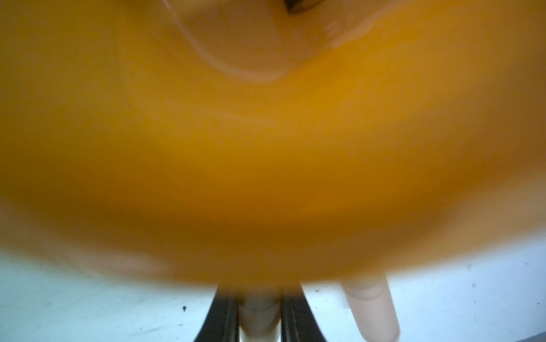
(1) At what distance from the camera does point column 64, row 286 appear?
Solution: 8.3 centimetres.
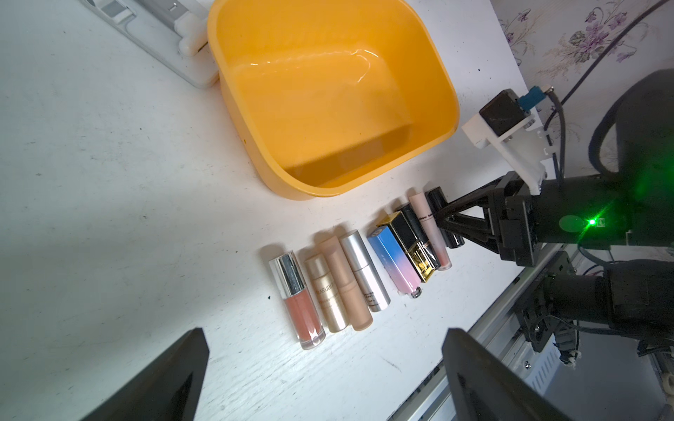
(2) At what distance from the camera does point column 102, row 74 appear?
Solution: 18.0 centimetres.
